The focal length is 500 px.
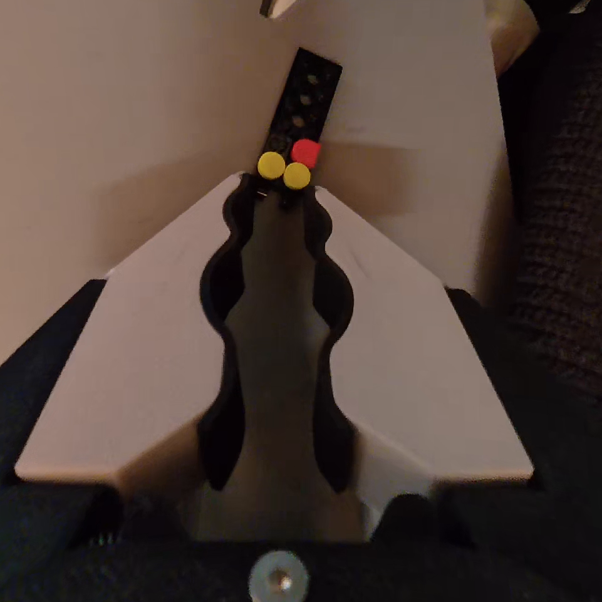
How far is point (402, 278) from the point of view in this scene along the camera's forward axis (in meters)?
0.098

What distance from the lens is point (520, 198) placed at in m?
0.187

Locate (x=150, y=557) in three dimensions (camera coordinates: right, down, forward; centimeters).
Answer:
(-1.6, 2.6, 5.5)

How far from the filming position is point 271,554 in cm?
5.6

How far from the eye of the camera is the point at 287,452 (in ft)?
0.490

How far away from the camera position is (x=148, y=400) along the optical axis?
0.246ft

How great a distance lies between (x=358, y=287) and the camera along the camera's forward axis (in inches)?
3.79

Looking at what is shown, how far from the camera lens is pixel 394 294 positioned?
9.5cm

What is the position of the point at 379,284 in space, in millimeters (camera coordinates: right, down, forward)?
(15, -4, 97)

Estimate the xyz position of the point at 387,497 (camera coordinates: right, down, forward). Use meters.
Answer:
(0.012, 0.027, 0.075)

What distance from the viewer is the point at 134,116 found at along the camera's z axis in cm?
13.9

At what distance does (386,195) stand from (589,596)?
0.128m

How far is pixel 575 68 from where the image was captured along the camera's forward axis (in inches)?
7.00
